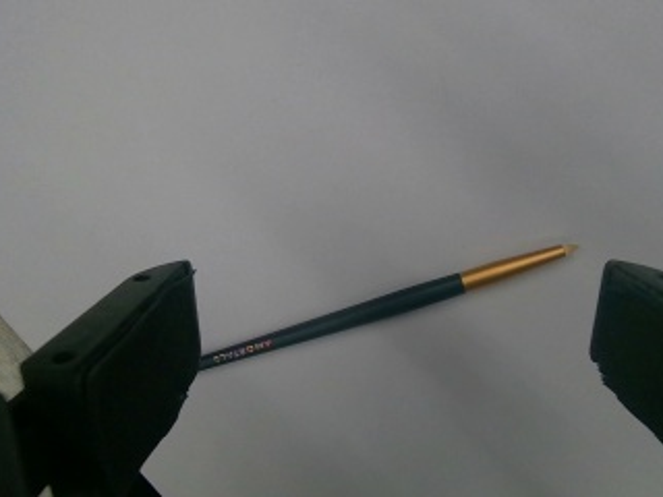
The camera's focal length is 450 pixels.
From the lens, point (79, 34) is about 19.8 cm away.
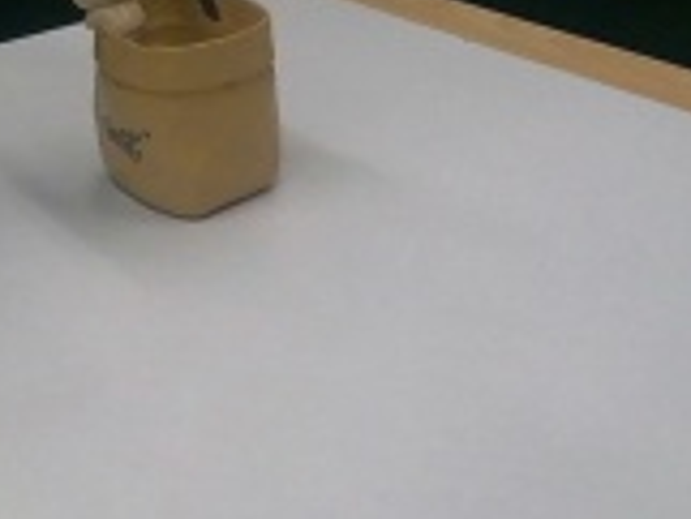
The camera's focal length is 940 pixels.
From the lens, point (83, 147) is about 45.3 cm away.
